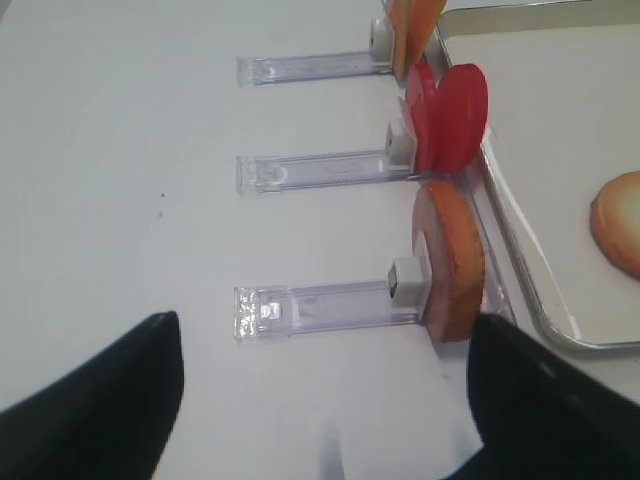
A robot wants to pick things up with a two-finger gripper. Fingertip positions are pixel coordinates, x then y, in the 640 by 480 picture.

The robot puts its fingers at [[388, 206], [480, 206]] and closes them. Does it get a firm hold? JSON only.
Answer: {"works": true}

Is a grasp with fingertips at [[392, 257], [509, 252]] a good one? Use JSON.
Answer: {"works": true}

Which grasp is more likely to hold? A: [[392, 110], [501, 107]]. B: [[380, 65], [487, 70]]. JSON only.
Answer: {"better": "A", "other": "misses"}

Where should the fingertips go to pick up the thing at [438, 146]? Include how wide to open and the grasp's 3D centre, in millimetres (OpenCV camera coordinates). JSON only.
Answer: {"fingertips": [[382, 104], [496, 110]], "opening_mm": 86, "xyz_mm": [90, -85, 378]}

